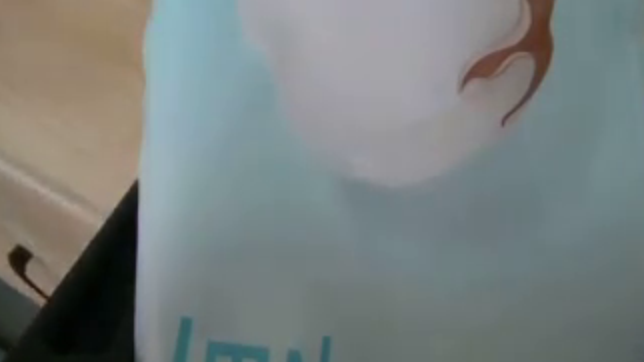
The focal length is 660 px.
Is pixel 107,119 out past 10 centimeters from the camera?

yes

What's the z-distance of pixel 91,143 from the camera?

approx. 25.9 centimeters

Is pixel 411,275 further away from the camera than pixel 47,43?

no

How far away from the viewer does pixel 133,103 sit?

approx. 26.7 centimeters

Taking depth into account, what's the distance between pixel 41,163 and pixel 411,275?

approx. 21.1 centimeters

